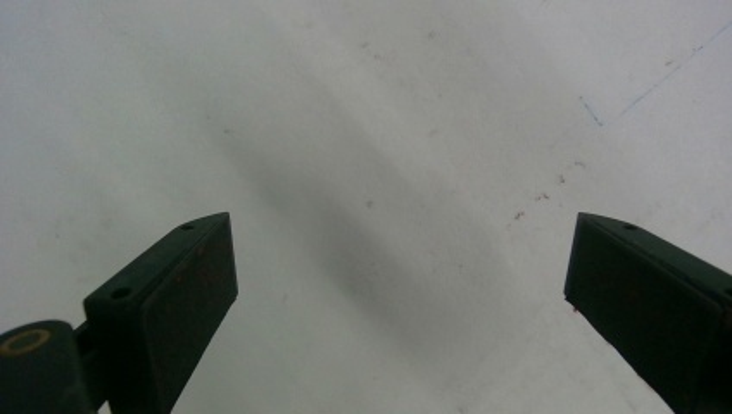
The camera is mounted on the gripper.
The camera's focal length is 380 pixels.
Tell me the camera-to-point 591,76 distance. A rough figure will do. Around 139 mm.
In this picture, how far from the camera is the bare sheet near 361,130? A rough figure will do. About 140 mm.
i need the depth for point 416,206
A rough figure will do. It's 144 mm away.
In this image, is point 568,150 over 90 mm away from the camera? yes
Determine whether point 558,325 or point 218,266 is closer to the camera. Going with point 218,266.
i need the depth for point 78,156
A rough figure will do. Point 78,156 sits about 139 mm away.
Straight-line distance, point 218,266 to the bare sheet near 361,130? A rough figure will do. roughly 77 mm
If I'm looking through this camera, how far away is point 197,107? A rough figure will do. Approximately 137 mm.
